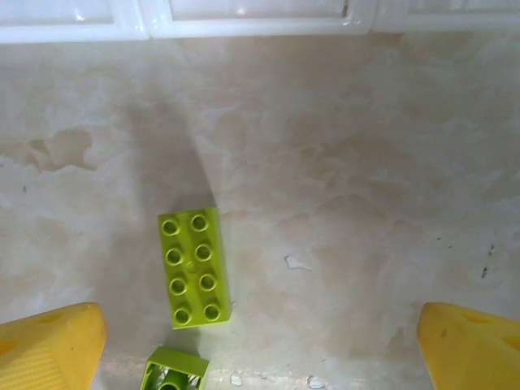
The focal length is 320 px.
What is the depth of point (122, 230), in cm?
19.6
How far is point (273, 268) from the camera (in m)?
0.193
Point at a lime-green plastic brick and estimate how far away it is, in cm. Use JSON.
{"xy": [190, 233], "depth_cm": 17.5}
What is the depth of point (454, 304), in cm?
19.0
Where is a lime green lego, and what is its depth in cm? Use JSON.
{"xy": [172, 370], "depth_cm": 17.7}
